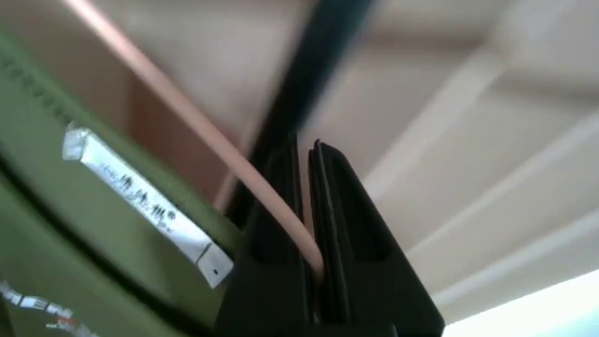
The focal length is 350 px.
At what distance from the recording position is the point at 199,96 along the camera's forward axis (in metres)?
0.354

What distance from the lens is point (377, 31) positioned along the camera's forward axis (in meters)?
0.312

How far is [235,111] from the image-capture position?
0.375m

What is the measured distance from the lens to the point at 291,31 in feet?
1.000

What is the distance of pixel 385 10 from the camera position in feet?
0.973

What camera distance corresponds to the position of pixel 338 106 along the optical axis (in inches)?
14.93

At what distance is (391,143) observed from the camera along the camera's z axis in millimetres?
450

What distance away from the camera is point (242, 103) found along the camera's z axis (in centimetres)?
36.6
